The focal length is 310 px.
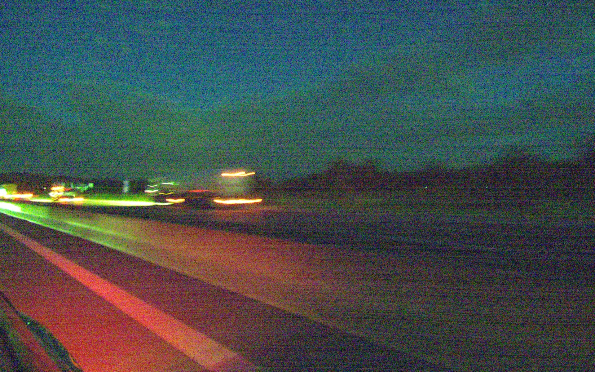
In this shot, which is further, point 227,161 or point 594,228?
point 227,161

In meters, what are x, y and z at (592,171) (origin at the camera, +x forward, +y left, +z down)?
(22.68, -21.98, -0.95)

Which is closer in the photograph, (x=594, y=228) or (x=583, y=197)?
(x=594, y=228)

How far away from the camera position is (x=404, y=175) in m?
33.6

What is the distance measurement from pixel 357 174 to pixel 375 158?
9.50 ft

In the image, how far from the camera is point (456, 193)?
2415 centimetres

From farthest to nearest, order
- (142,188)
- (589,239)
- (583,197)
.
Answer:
(142,188) > (583,197) > (589,239)

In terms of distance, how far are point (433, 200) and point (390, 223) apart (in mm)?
11785

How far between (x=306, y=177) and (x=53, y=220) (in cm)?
3183

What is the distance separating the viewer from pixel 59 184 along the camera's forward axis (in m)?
45.6

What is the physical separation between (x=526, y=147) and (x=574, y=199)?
341 inches

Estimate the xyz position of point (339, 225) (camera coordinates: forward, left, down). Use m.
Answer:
(14.07, -2.11, 1.78)

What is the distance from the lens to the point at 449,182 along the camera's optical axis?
1108 inches

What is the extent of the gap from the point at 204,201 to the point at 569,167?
1166 inches

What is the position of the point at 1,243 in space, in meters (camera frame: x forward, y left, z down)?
(9.08, 8.58, 1.68)

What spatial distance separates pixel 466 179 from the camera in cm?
2649

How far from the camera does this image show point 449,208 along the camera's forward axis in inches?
885

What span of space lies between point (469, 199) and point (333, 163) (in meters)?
18.3

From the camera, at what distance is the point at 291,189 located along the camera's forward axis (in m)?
41.7

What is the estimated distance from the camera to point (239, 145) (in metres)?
23.5

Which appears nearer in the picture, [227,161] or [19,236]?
[19,236]

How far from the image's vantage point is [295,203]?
3213 centimetres

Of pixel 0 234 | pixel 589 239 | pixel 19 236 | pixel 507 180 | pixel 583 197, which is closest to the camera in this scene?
pixel 589 239
